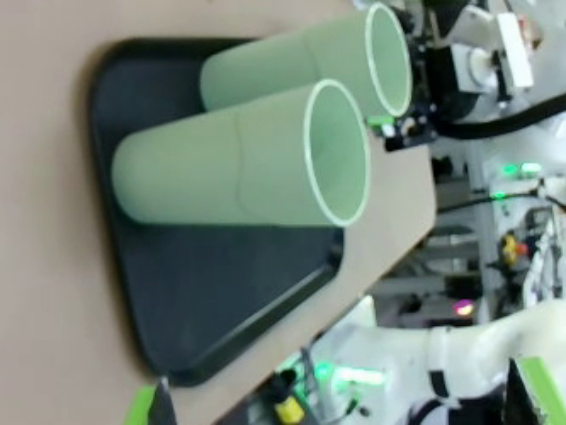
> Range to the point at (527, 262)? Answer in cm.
228.6 cm
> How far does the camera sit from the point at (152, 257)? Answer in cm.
44.4 cm
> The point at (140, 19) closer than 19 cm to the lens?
no
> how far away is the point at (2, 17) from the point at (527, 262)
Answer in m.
2.273 m
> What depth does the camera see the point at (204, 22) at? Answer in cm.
52.0 cm
